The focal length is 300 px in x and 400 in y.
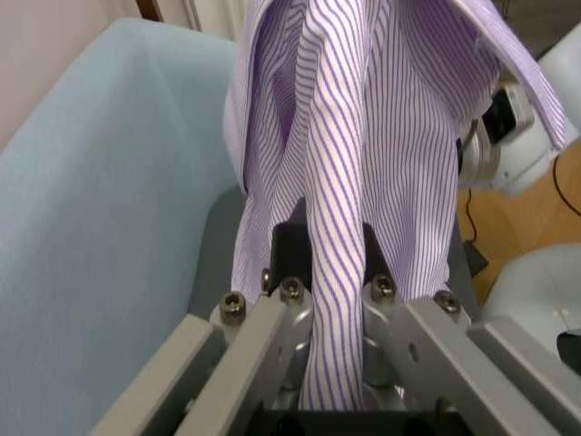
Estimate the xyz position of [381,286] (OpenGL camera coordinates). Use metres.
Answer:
(0.033, -0.017, -0.102)

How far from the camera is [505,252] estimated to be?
101.8cm

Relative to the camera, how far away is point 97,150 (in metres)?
0.476

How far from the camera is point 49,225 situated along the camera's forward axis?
1.256 feet

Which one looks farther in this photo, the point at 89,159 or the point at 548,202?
the point at 548,202

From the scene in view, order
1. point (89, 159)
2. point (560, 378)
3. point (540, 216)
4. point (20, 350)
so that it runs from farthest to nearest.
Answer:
point (540, 216), point (89, 159), point (20, 350), point (560, 378)

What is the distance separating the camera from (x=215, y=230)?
2.530 feet

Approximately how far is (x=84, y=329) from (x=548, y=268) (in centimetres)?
98.5

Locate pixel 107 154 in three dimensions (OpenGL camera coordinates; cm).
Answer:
(-30.3, 8.3, -49.2)

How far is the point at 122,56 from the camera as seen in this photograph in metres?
0.564

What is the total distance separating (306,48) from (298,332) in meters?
0.086

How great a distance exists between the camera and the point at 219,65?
0.641 m

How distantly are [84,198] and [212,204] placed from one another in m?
0.386

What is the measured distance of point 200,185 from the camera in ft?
2.512

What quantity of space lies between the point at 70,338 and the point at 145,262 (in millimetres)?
178

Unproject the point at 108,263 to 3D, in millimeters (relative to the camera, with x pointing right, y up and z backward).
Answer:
(-286, -51, -467)

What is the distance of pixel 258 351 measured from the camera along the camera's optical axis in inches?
2.86

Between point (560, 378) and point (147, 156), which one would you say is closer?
point (560, 378)

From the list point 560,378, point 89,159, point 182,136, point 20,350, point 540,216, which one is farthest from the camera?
point 540,216

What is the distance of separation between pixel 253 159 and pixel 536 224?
125.5 centimetres

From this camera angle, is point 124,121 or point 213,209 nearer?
point 124,121

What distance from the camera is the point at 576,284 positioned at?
68.5cm

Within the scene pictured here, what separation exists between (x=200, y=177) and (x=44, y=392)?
479mm
